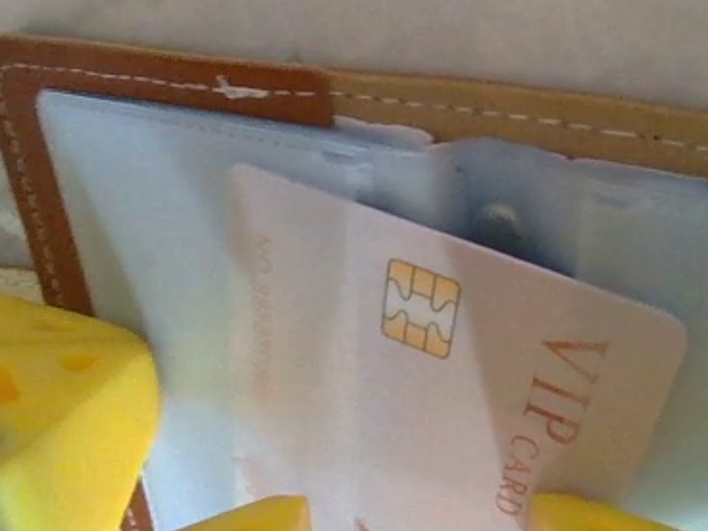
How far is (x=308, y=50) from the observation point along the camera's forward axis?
87 millimetres

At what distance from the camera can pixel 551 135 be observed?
0.075 metres

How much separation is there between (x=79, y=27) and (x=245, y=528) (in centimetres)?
6.8

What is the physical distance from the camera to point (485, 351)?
8.4cm

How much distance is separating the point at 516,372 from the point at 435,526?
30mm

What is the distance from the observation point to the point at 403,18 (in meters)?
0.079

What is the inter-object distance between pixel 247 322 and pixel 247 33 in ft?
0.122

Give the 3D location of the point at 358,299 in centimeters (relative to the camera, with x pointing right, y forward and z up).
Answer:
(0.1, 9.0, -0.4)

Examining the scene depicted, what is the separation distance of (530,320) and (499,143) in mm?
19

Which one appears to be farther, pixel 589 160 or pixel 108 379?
pixel 108 379

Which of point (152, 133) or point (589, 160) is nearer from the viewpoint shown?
point (589, 160)

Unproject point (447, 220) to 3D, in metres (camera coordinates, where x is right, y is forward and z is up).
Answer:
(0.010, 0.081, 0.005)

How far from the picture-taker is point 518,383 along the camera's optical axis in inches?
3.32

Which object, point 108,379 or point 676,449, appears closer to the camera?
point 676,449

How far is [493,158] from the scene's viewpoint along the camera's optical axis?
7.8 cm

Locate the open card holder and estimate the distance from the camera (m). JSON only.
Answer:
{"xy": [147, 87], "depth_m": 0.095}

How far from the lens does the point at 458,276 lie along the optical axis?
8.1cm

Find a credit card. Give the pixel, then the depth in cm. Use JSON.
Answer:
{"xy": [455, 360], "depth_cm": 8.7}

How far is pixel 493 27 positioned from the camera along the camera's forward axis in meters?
0.075
